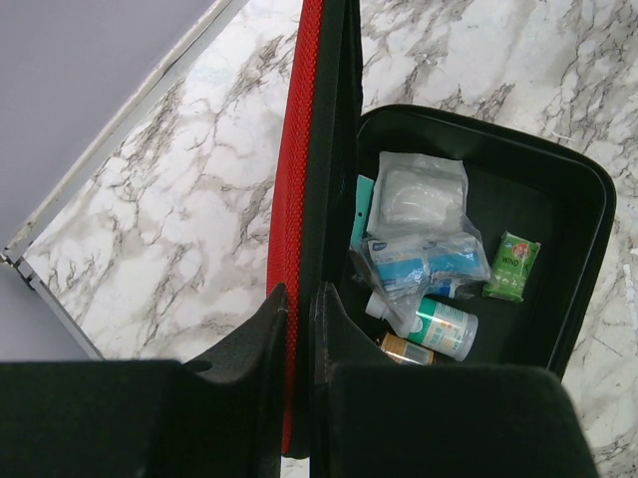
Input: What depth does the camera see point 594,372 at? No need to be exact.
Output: 37 centimeters
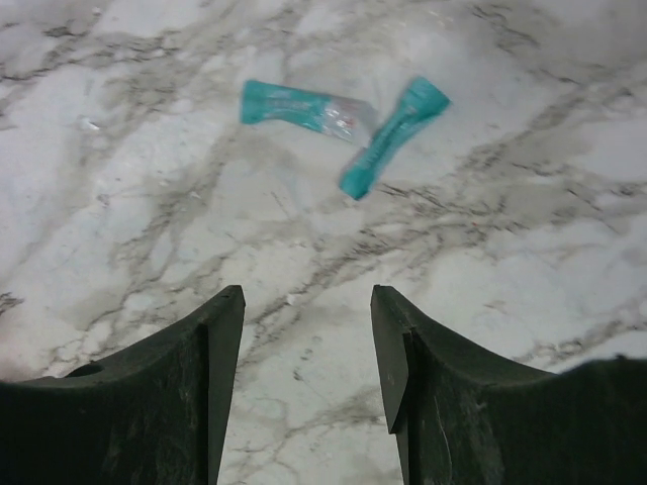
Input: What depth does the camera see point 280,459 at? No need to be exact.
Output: 33 centimeters
